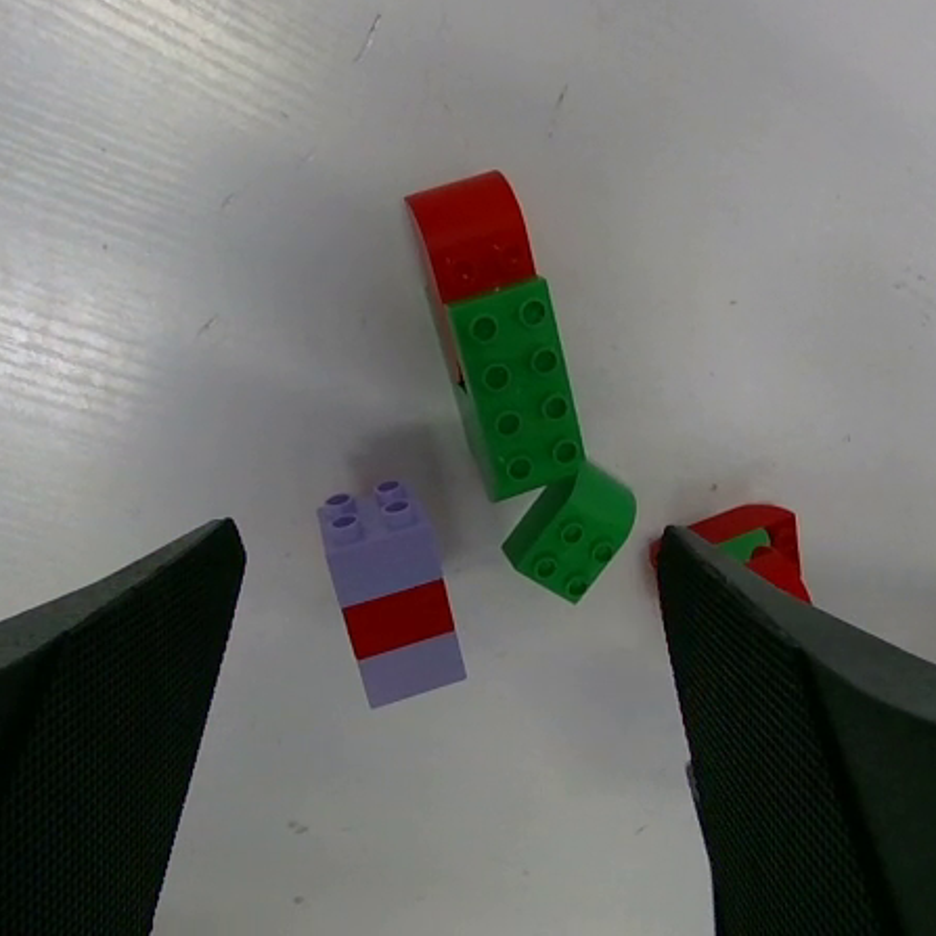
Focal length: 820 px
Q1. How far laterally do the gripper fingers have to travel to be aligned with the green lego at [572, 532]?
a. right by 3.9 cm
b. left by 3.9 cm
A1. a. right by 3.9 cm

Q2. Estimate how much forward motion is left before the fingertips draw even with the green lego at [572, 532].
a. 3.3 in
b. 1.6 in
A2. a. 3.3 in

